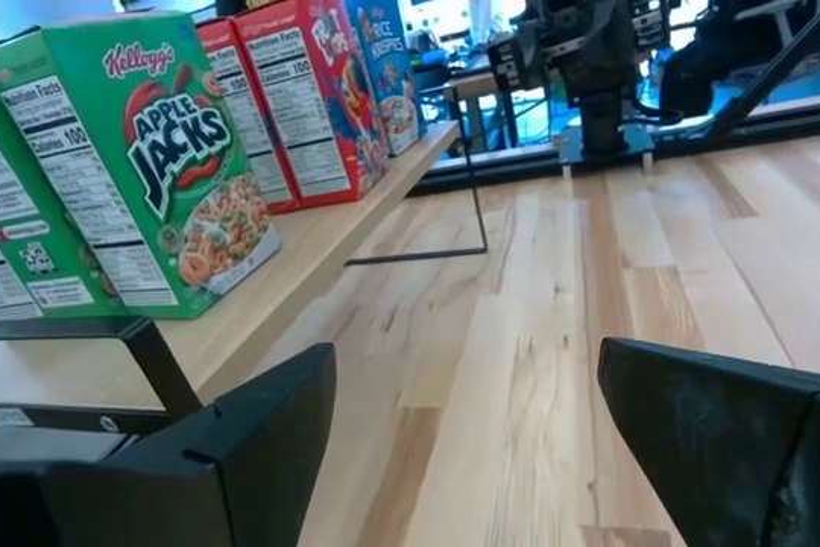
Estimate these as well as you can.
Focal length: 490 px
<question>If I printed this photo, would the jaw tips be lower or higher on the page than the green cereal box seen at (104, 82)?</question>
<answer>Lower.</answer>
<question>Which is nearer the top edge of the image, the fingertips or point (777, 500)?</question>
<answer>The fingertips.</answer>
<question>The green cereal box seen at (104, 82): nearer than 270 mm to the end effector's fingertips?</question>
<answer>Yep.</answer>
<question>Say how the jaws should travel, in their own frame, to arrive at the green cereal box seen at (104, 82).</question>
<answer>Left: 131 mm, up: 62 mm, forward: 103 mm.</answer>
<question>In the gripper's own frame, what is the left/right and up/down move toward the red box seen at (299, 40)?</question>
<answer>Left: 78 mm, up: 87 mm.</answer>
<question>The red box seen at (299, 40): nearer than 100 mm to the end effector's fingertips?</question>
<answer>Nope.</answer>
